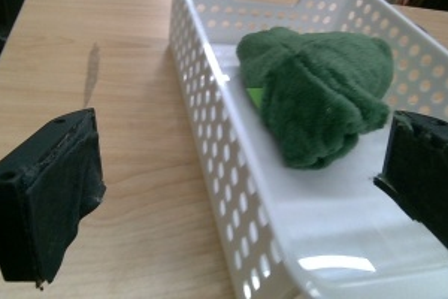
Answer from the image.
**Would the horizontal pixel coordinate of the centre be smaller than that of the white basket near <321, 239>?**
Yes.

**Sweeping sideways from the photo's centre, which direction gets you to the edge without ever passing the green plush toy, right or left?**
Left.

